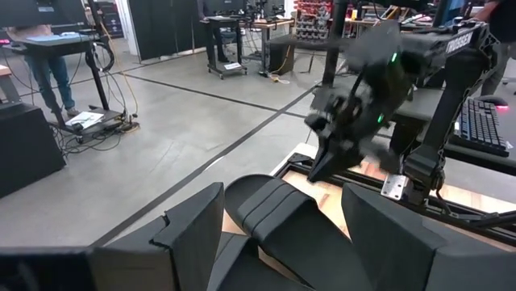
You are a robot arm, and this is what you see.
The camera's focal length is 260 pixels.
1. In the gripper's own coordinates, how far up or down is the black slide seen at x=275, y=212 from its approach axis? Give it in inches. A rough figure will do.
down: 6 inches
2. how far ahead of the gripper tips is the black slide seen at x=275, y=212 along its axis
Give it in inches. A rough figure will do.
9 inches
